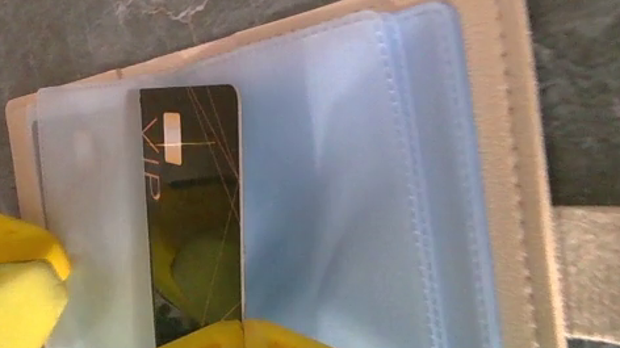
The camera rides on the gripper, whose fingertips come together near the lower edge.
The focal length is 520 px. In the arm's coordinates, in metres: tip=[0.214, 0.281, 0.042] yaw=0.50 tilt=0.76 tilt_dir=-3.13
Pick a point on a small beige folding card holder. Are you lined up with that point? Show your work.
Small beige folding card holder: pixel (552, 256)
Going straight down, the gripper lands at: (300, 316)
Offset right in the picture ≈ 0.043 m
Offset up in the picture ≈ 0.020 m
Picture right, in the arm's axes = (cos(yaw), sin(yaw)) = (cos(0.50), sin(0.50)) = (0.878, 0.479)
Picture up, in the arm's axes = (-sin(yaw), cos(yaw)) = (-0.479, 0.878)
Move = offset right × picture right + offset up × picture up = 0.043 × (0.878, 0.479) + 0.020 × (-0.479, 0.878) = (0.028, 0.038) m
Target = tip + move = (0.214, 0.281) + (0.028, 0.038) = (0.242, 0.319) m
Distance to move = √(0.028² + 0.038²) = 0.047 m
Lined up (within 0.02 m)? 0.047 ≥ 0.02, so no
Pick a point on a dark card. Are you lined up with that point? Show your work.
Dark card: pixel (191, 124)
Going straight down, the gripper lands at: (300, 316)
Offset right in the picture ≈ -0.027 m
Offset up in the picture ≈ 0.039 m
Picture right, in the arm's axes = (cos(yaw), sin(yaw)) = (cos(0.50), sin(0.50)) = (0.878, 0.479)
Picture up, in the arm's axes = (-sin(yaw), cos(yaw)) = (-0.479, 0.878)
Move = offset right × picture right + offset up × picture up = -0.027 × (0.878, 0.479) + 0.039 × (-0.479, 0.878) = (-0.042, 0.021) m
Target = tip + move = (0.214, 0.281) + (-0.042, 0.021) = (0.172, 0.302) m
Distance to move = √((-0.042)² + 0.021²) = 0.047 m
Lined up (within 0.02 m)? 0.047 ≥ 0.02, so no
